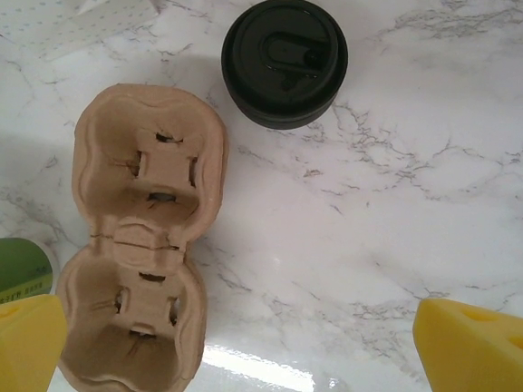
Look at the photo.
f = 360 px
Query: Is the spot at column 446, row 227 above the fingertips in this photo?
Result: Yes.
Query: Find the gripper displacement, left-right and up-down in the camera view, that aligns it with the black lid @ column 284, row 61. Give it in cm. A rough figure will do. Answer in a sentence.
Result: The move is 3 cm right and 4 cm up.
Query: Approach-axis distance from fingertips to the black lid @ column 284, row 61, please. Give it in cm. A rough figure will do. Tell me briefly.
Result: Approx. 18 cm.
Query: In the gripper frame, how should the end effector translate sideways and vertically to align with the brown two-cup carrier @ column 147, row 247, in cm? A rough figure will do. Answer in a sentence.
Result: The alignment correction needed for the brown two-cup carrier @ column 147, row 247 in the end effector's frame is 6 cm left and 7 cm down.
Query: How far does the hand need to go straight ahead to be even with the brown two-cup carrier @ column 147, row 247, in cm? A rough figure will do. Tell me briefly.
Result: 13 cm or so.
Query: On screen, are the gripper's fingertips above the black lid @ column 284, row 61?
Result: No.
